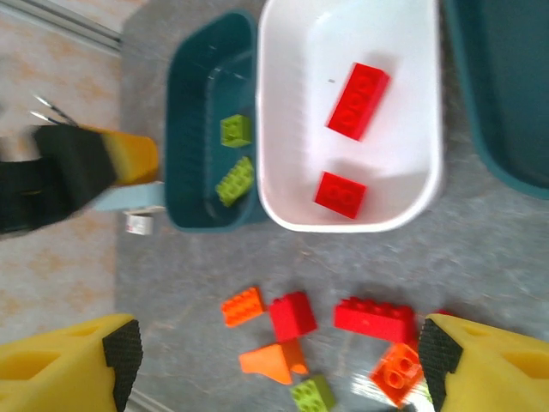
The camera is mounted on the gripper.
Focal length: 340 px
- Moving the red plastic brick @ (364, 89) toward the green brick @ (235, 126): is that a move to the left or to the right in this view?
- left
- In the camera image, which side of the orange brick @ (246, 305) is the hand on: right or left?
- right
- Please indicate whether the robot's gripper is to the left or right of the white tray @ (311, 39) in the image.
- left
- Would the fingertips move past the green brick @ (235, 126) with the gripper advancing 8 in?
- no
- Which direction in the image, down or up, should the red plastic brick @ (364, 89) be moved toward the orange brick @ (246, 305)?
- down
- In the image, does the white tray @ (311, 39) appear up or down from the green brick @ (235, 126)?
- up
